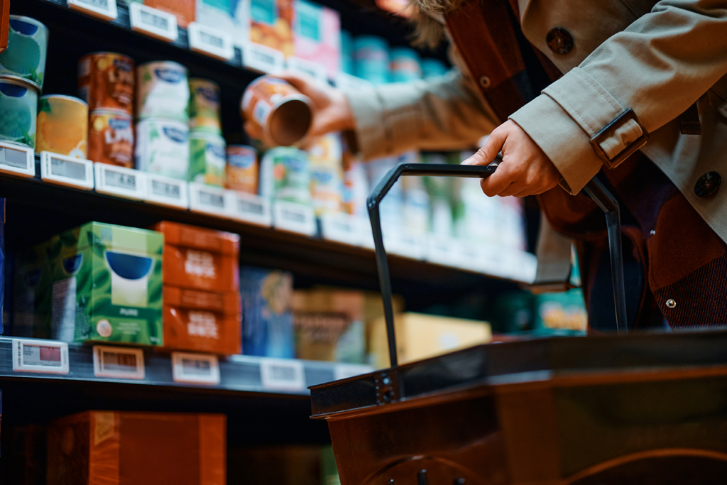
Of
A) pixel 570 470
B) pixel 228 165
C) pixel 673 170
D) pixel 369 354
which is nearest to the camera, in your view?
pixel 570 470

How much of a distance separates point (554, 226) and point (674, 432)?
0.69 meters

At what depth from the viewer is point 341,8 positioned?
7.23 ft

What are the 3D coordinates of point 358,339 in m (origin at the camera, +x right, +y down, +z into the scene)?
(-0.01, 0.28, 1.91)

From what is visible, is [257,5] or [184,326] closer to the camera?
[184,326]

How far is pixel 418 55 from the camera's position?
2.55 m

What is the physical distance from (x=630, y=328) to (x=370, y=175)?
996mm

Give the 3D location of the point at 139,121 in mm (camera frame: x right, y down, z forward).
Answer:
(-500, -269, 1477)

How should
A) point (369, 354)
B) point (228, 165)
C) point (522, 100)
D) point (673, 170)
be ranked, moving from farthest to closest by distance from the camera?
point (369, 354), point (228, 165), point (522, 100), point (673, 170)

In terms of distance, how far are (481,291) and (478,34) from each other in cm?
130

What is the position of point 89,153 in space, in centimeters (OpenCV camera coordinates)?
(-58, -19, 139)

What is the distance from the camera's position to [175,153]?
148cm

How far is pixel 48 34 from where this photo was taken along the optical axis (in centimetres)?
142

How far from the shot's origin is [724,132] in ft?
3.41

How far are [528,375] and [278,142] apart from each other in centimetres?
108

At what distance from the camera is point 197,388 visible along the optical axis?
1.39 metres

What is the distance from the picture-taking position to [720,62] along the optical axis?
996mm

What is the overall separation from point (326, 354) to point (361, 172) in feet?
1.78

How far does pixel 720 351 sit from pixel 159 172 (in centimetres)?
115

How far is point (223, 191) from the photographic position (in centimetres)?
156

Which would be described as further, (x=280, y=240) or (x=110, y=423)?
(x=280, y=240)

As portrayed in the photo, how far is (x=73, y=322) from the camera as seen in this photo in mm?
1279
